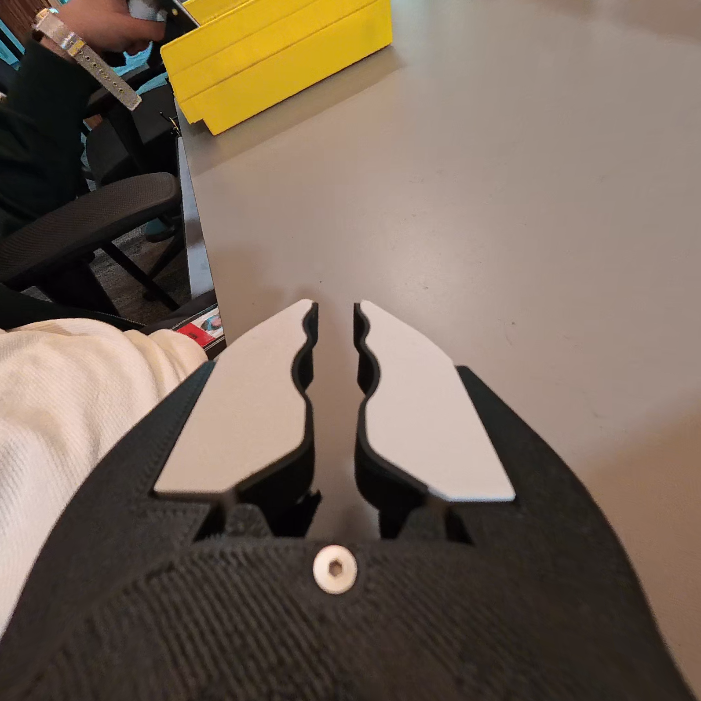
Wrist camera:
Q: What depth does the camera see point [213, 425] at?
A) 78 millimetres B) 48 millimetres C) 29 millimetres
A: A
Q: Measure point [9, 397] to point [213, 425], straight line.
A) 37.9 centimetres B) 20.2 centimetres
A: B
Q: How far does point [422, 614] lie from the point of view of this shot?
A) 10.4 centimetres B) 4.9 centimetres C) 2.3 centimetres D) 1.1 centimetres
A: B
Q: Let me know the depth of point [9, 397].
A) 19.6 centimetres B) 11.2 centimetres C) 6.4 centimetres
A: A
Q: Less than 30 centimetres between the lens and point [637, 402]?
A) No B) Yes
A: B
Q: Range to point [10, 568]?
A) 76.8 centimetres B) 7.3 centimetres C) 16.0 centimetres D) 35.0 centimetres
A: C
